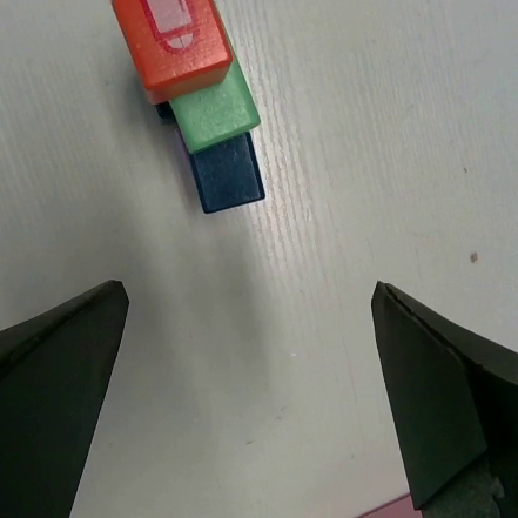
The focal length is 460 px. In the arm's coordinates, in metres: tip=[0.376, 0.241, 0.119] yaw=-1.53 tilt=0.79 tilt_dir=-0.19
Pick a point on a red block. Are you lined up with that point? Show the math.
Red block: at (169, 19)
Going straight down, the gripper lands at: (213, 248)
Gap right in the image ≈ -0.024 m
Gap up in the image ≈ 0.085 m
Image right, in the arm's axes = (cos(yaw), sin(yaw)) = (cos(-1.53), sin(-1.53)) = (0.041, -0.999)
Image up, in the arm's axes = (-sin(yaw), cos(yaw)) = (0.999, 0.041)
Move = gap right · image right + gap up · image up = -0.024 · (0.041, -0.999) + 0.085 · (0.999, 0.041) = (0.084, 0.027) m
New position = tip + move = (0.376, 0.241) + (0.084, 0.027) = (0.460, 0.268) m
Length of the move = √(0.084² + 0.027²) = 0.088 m
Lined up (within 0.02 m)? 0.088 ≥ 0.02, so no
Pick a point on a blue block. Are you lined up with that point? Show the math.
Blue block: at (224, 168)
Going straight down, the gripper lands at: (213, 248)
Gap right in the image ≈ 0.001 m
Gap up in the image ≈ 0.042 m
Image right, in the arm's axes = (cos(yaw), sin(yaw)) = (cos(-1.53), sin(-1.53)) = (0.041, -0.999)
Image up, in the arm's axes = (-sin(yaw), cos(yaw)) = (0.999, 0.041)
Move = gap right · image right + gap up · image up = 0.001 · (0.041, -0.999) + 0.042 · (0.999, 0.041) = (0.042, 0.001) m
New position = tip + move = (0.376, 0.241) + (0.042, 0.001) = (0.418, 0.242) m
Length of the move = √(0.042² + 0.001²) = 0.042 m
Lined up (within 0.02 m)? 0.042 ≥ 0.02, so no
